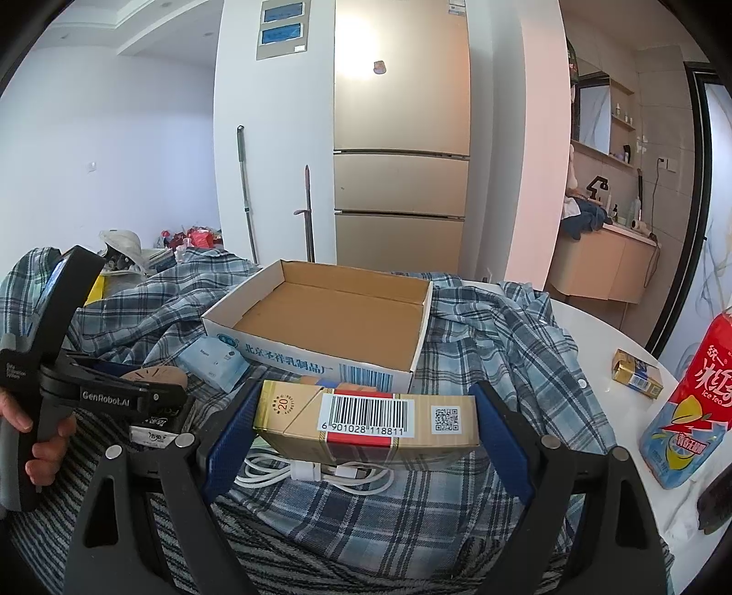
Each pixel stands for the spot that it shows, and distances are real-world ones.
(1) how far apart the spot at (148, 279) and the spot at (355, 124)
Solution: Looks like 89.5 cm.
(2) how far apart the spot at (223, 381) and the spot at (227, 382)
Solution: Looks like 0.3 cm.
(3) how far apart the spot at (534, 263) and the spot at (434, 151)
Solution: Looks like 69.6 cm.
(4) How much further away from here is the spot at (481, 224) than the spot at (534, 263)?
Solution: 38.6 cm.
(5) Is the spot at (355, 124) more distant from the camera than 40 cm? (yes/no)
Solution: Yes
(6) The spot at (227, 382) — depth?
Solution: I'd estimate 23.8 cm.
